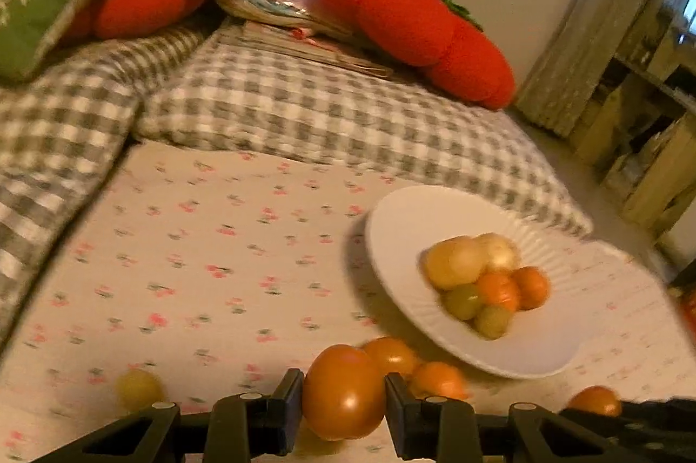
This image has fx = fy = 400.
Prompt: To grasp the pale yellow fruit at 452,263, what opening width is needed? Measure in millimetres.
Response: 36 millimetres

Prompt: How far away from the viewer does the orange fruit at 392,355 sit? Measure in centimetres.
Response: 25.3 centimetres

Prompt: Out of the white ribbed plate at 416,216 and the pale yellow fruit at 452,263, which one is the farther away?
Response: the white ribbed plate

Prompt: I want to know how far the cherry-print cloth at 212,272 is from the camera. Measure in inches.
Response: 11.3 inches

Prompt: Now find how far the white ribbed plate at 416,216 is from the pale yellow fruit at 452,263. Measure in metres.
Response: 0.069 metres

